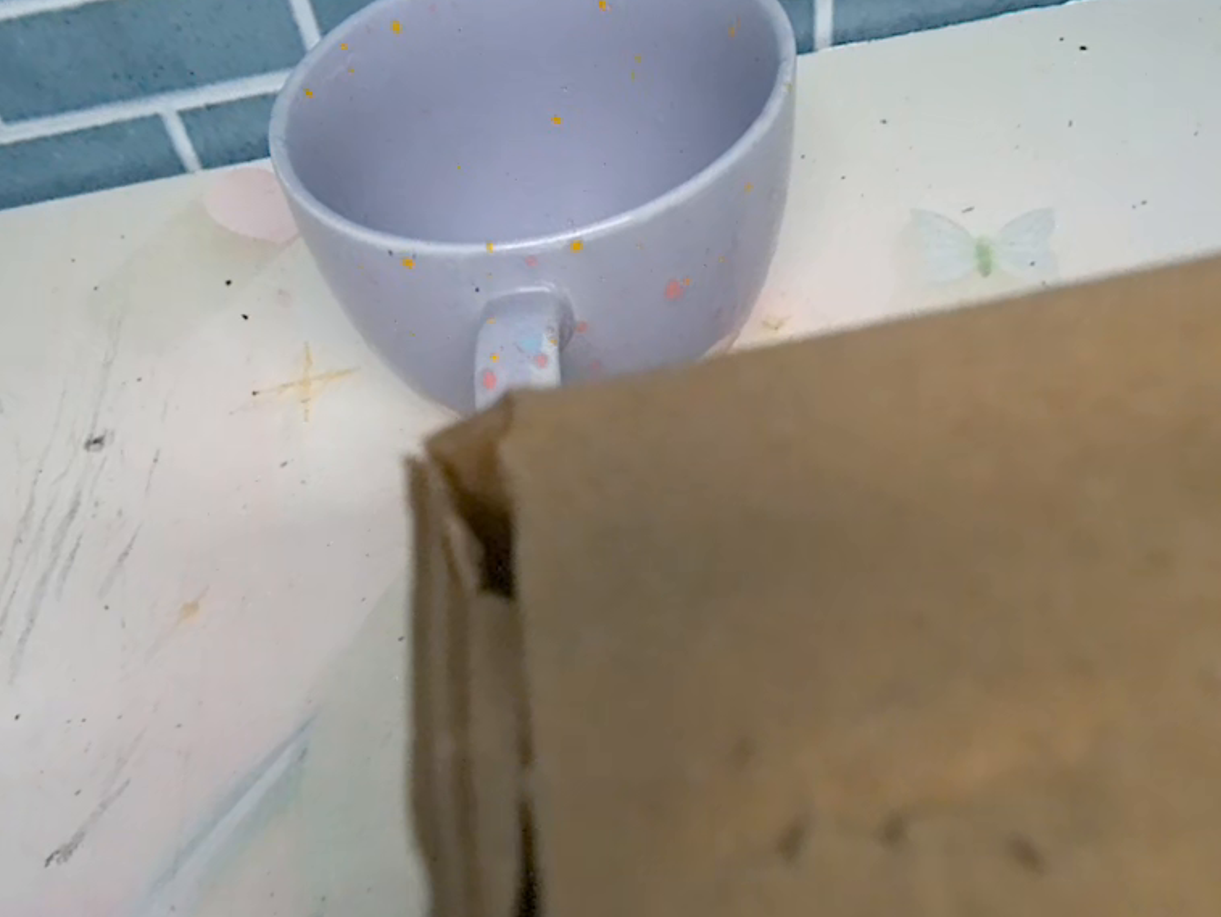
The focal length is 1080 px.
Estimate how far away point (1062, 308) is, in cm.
5.9
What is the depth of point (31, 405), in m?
0.322
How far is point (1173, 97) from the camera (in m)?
0.338
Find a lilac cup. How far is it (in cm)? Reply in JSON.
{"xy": [538, 161], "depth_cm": 30.6}
